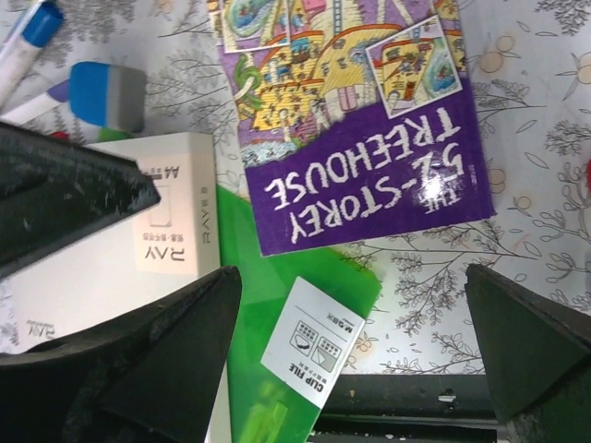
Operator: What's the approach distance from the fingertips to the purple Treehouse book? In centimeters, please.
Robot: About 9 centimeters.
